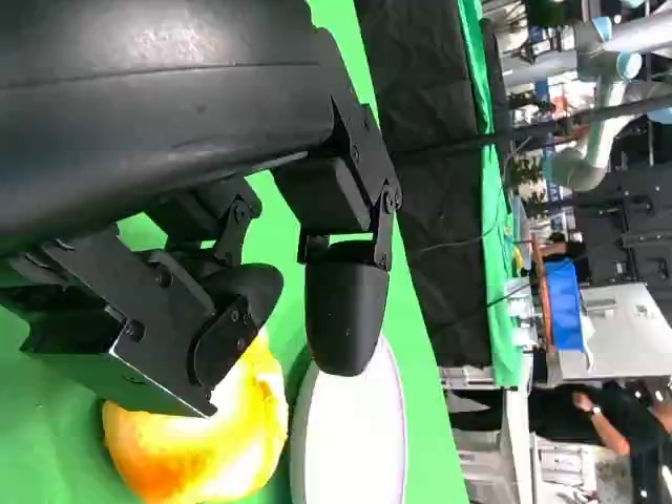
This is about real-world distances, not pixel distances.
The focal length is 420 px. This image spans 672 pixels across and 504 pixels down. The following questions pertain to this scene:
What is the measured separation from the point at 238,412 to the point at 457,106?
0.846 m

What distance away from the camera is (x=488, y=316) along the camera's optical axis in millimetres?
1040

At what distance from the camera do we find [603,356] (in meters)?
1.333

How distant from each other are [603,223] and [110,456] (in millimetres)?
2588

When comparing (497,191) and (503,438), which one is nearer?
(497,191)

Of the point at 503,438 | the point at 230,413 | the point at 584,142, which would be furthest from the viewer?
the point at 584,142

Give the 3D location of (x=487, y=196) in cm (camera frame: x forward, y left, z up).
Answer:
(94.9, -33.5, 13.1)

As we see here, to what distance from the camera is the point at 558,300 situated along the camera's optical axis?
1086 millimetres

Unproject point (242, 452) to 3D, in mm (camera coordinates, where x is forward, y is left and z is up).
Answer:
(177, 43, -86)

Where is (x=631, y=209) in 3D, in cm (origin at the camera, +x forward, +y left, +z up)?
(217.3, -153.9, 23.6)

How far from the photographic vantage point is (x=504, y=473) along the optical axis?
50.44 inches

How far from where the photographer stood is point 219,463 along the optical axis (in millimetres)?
167

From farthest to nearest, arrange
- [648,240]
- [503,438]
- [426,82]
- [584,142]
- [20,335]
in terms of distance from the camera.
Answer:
[648,240]
[584,142]
[503,438]
[426,82]
[20,335]

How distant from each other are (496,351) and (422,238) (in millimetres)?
353

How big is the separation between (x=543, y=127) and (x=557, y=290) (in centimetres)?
47.2

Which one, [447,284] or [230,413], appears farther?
[447,284]

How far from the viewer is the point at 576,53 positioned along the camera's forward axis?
1344 mm

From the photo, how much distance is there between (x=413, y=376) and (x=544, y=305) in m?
0.709

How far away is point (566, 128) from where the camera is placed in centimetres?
80.7

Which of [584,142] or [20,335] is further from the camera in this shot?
[584,142]

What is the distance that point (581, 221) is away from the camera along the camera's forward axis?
2309 mm

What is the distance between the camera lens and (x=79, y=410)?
16.0 cm
